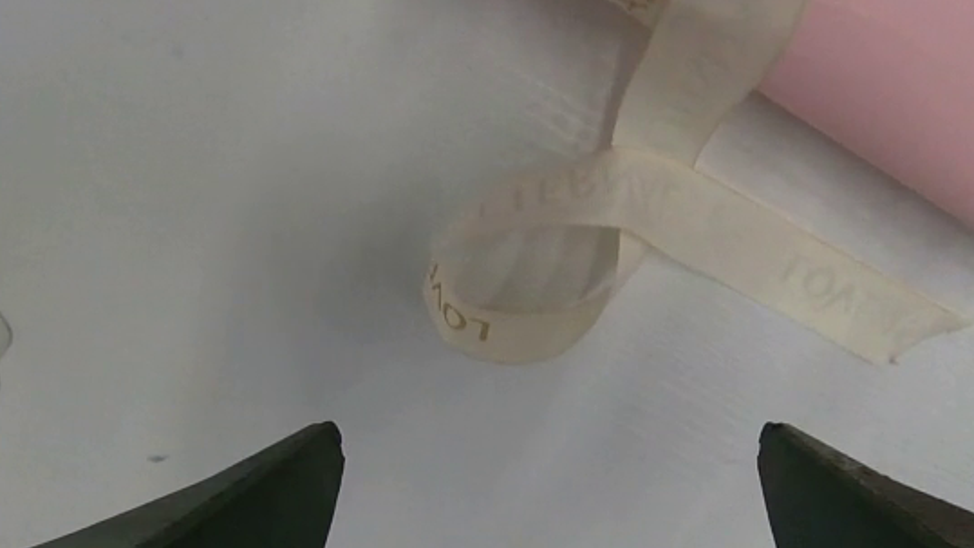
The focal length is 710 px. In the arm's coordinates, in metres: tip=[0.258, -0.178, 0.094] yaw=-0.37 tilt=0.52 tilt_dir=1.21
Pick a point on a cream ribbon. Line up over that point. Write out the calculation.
Cream ribbon: at (524, 274)
Going straight down, the gripper lands at: (552, 329)
Error right in the picture ≈ -0.008 m
Error up in the picture ≈ 0.018 m
Picture right, in the arm's axes = (cos(yaw), sin(yaw)) = (cos(-0.37), sin(-0.37)) = (0.932, -0.362)
Picture up, in the arm's axes = (-sin(yaw), cos(yaw)) = (0.362, 0.932)
Move = error right × picture right + error up × picture up = -0.008 × (0.932, -0.362) + 0.018 × (0.362, 0.932) = (-0.001, 0.020) m
Goal = tip + move = (0.258, -0.178) + (-0.001, 0.020) = (0.257, -0.158) m
Length of the move = √((-0.001)² + 0.020²) = 0.02002 m
Lined up already (within 0.02 m)? 0.02002 ≥ 0.02, so no
